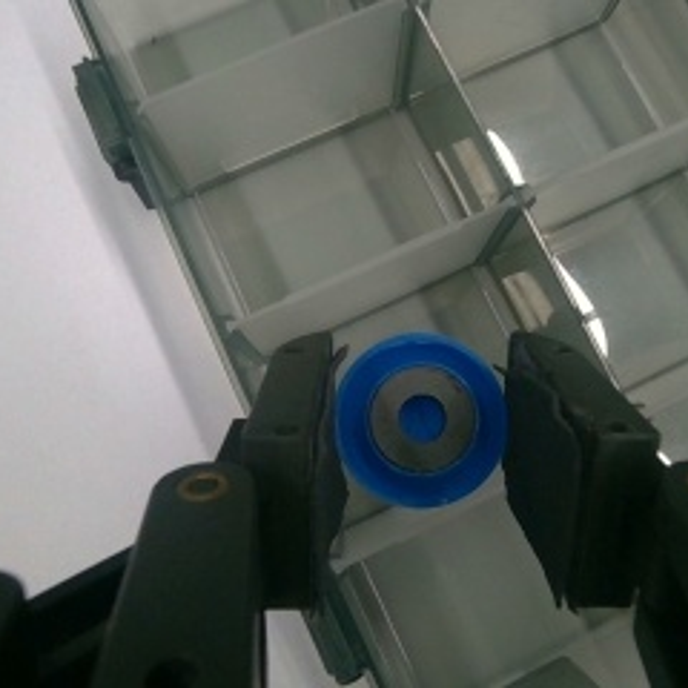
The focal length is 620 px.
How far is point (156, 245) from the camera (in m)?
0.162
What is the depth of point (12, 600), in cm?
5.3
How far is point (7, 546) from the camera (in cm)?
14.9
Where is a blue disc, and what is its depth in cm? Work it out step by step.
Position in the image: (419, 422)
Edge pixels: (421, 333), (421, 505)
Size in the image = 505 - 333 = 172 px
True size ≈ 2.5 cm
Depth = focal length · true size / size in the image = 620 · 2.5 / 172 = 9.0 cm
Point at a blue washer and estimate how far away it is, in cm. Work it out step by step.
Position in the image: (419, 351)
Edge pixels: (421, 333), (421, 505)
Size in the image = 505 - 333 = 172 px
True size ≈ 2.5 cm
Depth = focal length · true size / size in the image = 620 · 2.5 / 172 = 9.0 cm
